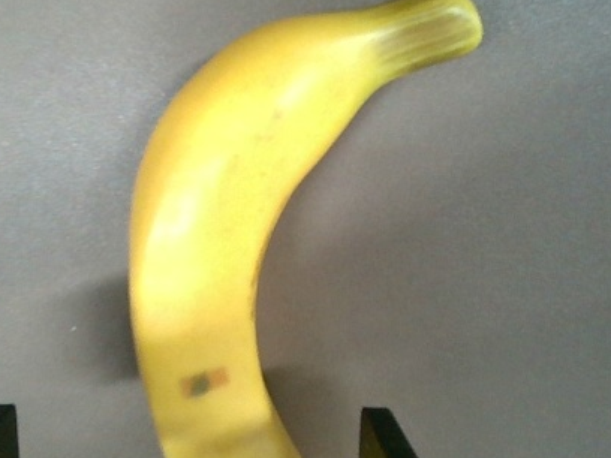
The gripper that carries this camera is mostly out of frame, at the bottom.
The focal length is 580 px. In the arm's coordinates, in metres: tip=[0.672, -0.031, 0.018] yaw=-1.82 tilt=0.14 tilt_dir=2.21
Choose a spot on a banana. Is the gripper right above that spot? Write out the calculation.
Banana: pixel (238, 138)
Going straight down, the gripper lands at: (188, 438)
Error right in the image ≈ 0.015 m
Error up in the image ≈ 0.085 m
Image right, in the arm's axes = (cos(yaw), sin(yaw)) = (cos(-1.82), sin(-1.82)) = (-0.247, -0.969)
Image up, in the arm's axes = (-sin(yaw), cos(yaw)) = (0.969, -0.247)
Move = error right · image right + error up · image up = 0.015 · (-0.247, -0.969) + 0.085 · (0.969, -0.247) = (0.079, -0.036) m
New position = tip + move = (0.672, -0.031) + (0.079, -0.036) = (0.751, -0.067) m
Distance to move = √(0.079² + (-0.036)²) = 0.087 m
Lined up (within 0.02 m)? 0.087 ≥ 0.02, so no
